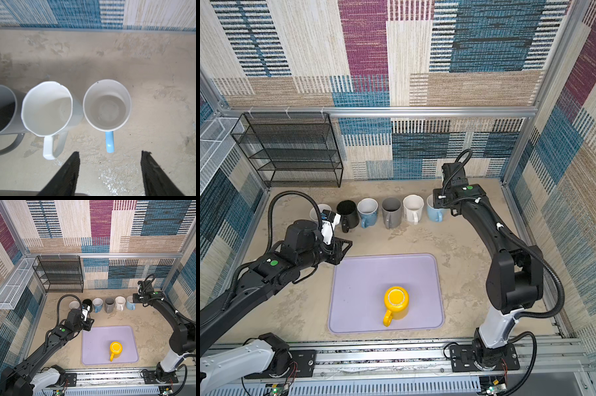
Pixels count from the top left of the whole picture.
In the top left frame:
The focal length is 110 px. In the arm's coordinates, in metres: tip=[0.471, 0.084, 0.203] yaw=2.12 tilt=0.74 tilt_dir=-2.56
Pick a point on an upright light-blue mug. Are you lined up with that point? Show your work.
Upright light-blue mug: at (107, 104)
Going straight down, the gripper lands at: (110, 145)
Error right in the picture ≈ -0.010 m
Error up in the picture ≈ 0.079 m
Picture right, in the arm's axes = (cos(yaw), sin(yaw)) = (cos(2.12), sin(2.12)) = (-0.522, 0.853)
Picture up, in the arm's axes = (-sin(yaw), cos(yaw)) = (-0.853, -0.522)
Move = error right · picture right + error up · picture up = -0.010 · (-0.522, 0.853) + 0.079 · (-0.853, -0.522) = (-0.062, -0.050) m
Target = tip + move = (0.471, 0.084) + (-0.062, -0.050) = (0.409, 0.034) m
Distance to move = √((-0.062)² + (-0.050)²) = 0.080 m
Lined up (within 0.02 m)? 0.080 ≥ 0.02, so no
